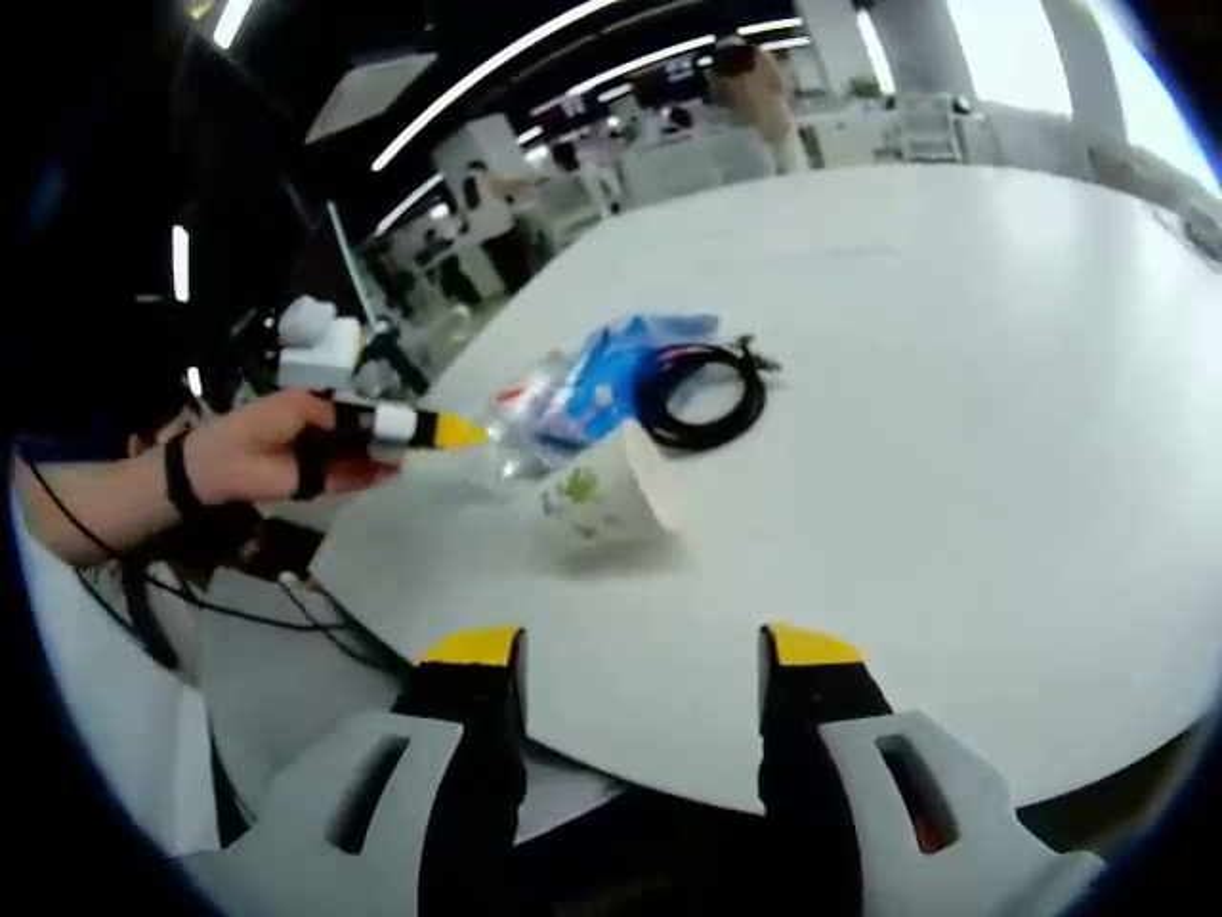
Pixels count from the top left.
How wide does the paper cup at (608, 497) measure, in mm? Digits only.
61

